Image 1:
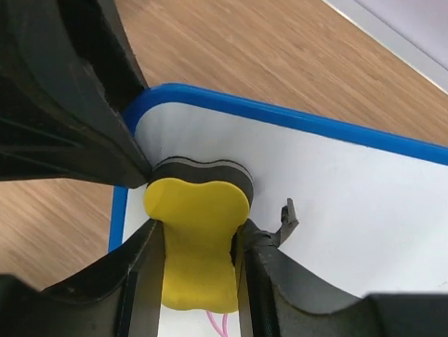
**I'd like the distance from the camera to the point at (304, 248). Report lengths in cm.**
about 16.1 cm

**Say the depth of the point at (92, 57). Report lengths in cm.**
about 10.9 cm

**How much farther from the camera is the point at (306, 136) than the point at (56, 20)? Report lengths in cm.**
about 6.9 cm

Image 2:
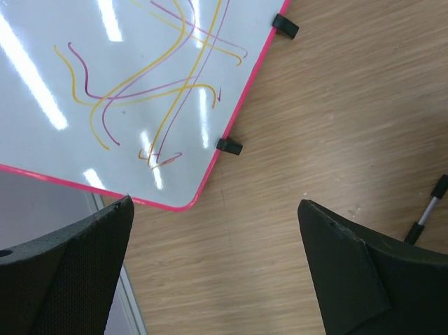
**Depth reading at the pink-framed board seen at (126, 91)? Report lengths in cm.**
about 26.4 cm

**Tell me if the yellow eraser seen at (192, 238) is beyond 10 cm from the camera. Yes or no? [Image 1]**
yes

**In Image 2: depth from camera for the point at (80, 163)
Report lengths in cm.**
about 27.6 cm

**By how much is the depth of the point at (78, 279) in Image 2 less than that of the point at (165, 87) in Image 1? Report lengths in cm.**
3.4 cm

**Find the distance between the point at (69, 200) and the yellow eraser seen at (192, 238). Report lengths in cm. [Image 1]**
about 16.9 cm

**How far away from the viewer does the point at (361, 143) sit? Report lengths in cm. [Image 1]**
about 13.3 cm

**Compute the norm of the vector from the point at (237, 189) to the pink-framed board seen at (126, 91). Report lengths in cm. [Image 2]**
about 17.6 cm

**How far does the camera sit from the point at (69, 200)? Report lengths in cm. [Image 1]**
about 26.8 cm

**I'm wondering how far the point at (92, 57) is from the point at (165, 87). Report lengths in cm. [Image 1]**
about 2.5 cm

